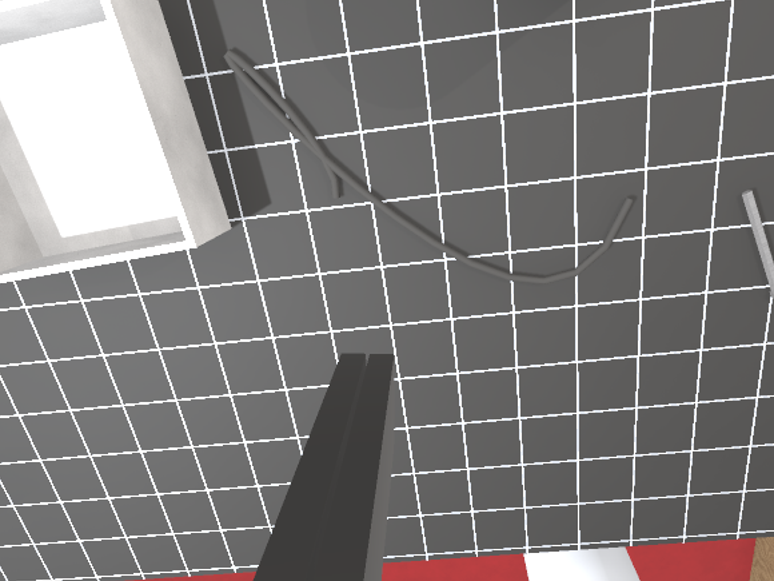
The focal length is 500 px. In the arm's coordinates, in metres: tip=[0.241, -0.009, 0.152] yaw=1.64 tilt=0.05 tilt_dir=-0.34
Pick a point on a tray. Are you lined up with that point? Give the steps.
Tray: at (91, 138)
Spot straight below the gripper: (411, 215)
Offset right in the image ~ -0.184 m
Offset up in the image ~ 0.041 m
Image right, in the arm's axes = (cos(yaw), sin(yaw)) = (cos(1.64), sin(1.64)) = (-0.069, 0.998)
Image up, in the arm's axes = (-sin(yaw), cos(yaw)) = (-0.998, -0.069)
Move = offset right * image right + offset up * image up = -0.184 * (-0.069, 0.998) + 0.041 * (-0.998, -0.069) = (-0.028, -0.186) m
Goal = tip + move = (0.241, -0.009) + (-0.028, -0.186) = (0.213, -0.195) m
Length of the move = sqrt((-0.028)**2 + (-0.186)**2) = 0.188 m
Lined up (within 0.02 m)? 0.188 >= 0.02, so no
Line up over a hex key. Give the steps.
Hex key: at (767, 255)
Spot straight below the gripper: (411, 215)
Offset right in the image ~ 0.211 m
Offset up in the image ~ -0.018 m
Image right, in the arm's axes = (cos(yaw), sin(yaw)) = (cos(1.64), sin(1.64)) = (-0.069, 0.998)
Image up, in the arm's axes = (-sin(yaw), cos(yaw)) = (-0.998, -0.069)
Move = offset right * image right + offset up * image up = 0.211 * (-0.069, 0.998) + (-0.018) * (-0.998, -0.069) = (0.003, 0.212) m
Goal = tip + move = (0.241, -0.009) + (0.003, 0.212) = (0.244, 0.203) m
Length of the move = sqrt(0.003**2 + 0.212**2) = 0.212 m
Already lined up (within 0.02 m)? 0.212 >= 0.02, so no
